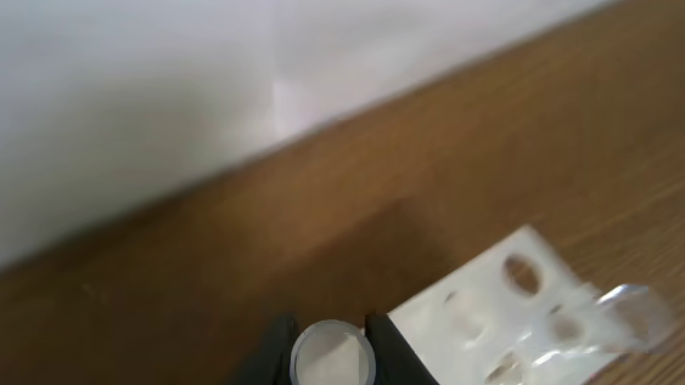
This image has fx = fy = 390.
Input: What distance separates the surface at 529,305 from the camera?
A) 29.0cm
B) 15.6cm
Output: B
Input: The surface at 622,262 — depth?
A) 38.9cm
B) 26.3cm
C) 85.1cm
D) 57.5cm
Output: B
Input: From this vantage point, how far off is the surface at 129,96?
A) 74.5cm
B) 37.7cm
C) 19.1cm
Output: C
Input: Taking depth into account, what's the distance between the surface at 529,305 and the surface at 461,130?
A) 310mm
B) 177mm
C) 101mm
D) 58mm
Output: B
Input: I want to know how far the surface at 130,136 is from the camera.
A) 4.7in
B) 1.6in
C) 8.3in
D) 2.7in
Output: C
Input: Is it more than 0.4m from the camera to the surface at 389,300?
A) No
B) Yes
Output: A
